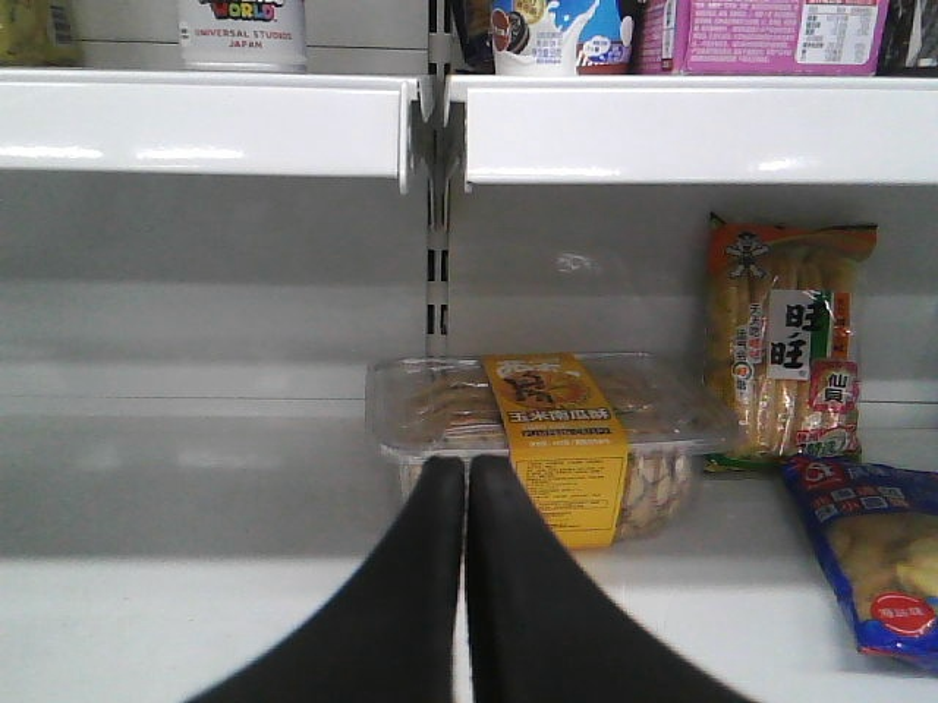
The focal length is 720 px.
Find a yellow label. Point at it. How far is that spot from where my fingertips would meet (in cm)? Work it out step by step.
Where the fingertips would meet: pixel (469, 509), depth ~ 12.0 cm
Yellow label: pixel (550, 431), depth ~ 44.3 cm
Forward = object depth - fingertip depth = 44.3 - 12.0 = 32.3 cm
Right of the fingertips ~ 5.0 cm
Down from the fingertips ~ 3.2 cm
Straight-line distance = sqrt(forward**2 + right**2 + down**2) = sqrt(32.3**2 + 5.0**2 + 3.2**2) = 32.8 cm
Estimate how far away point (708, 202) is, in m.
0.597
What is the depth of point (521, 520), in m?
0.093
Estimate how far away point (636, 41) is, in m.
0.361
